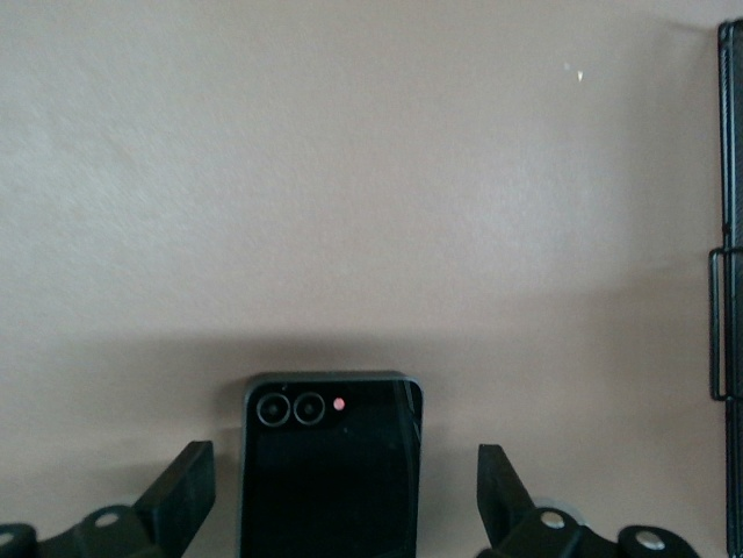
the small squarish black phone seen at (330, 464) left/right from fingers (millimeters) = left by 6
